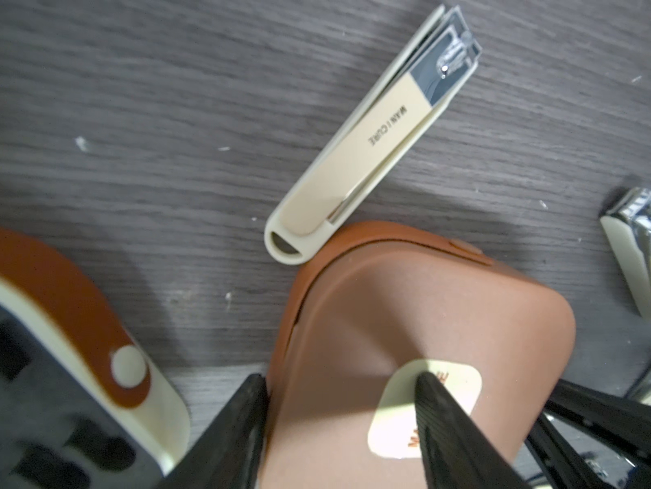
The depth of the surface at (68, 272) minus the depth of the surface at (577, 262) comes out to -44 mm.
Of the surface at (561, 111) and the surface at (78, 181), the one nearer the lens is the surface at (78, 181).
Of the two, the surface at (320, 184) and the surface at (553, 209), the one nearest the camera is the surface at (320, 184).
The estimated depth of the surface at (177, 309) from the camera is 94 mm.
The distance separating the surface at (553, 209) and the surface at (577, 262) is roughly 33 mm.
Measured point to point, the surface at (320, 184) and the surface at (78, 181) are 67 mm apart.
